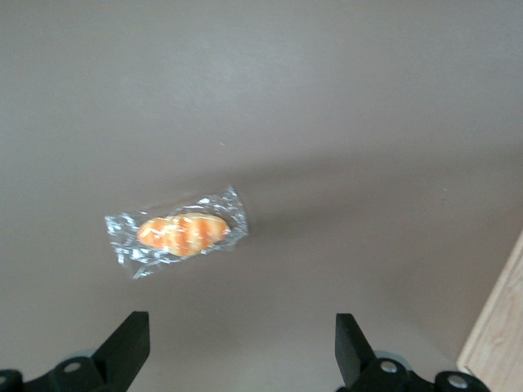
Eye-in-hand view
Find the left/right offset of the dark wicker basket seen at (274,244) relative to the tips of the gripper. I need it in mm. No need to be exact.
I don't see a dark wicker basket.

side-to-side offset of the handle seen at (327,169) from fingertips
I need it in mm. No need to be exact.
I don't see any handle in this image.

